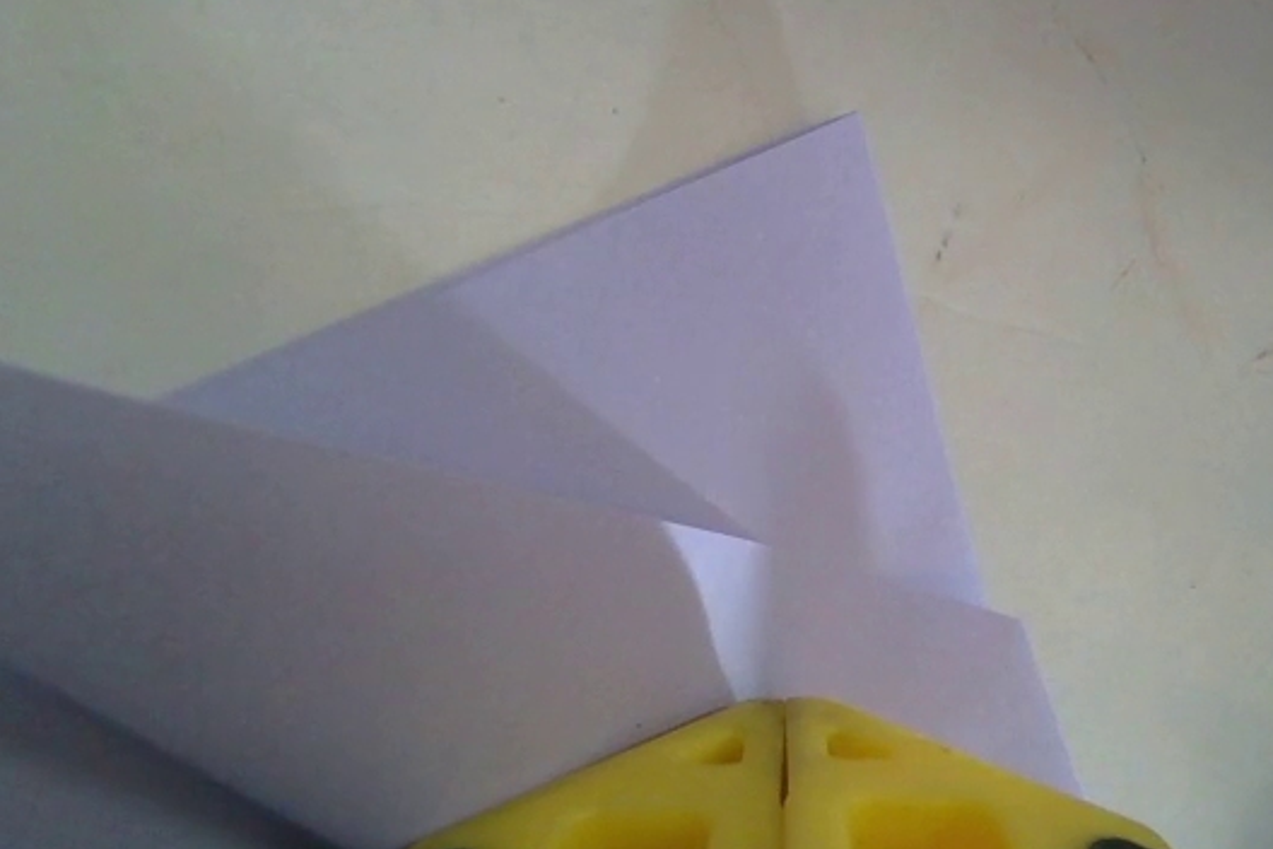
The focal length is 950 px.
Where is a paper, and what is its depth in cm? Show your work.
Location: (613, 486)
Endpoints: (92, 706), (944, 457)
Apparent size = √((944 - 92)² + (706 - 457)²) = 888 px
Real size ≈ 7.9 cm
Distance from the camera = focal length · real size / apparent size = 950 · 7.9 / 888 = 8.5 cm
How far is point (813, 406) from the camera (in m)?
0.09
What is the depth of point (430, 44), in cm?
6.8
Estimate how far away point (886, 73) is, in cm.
9.5
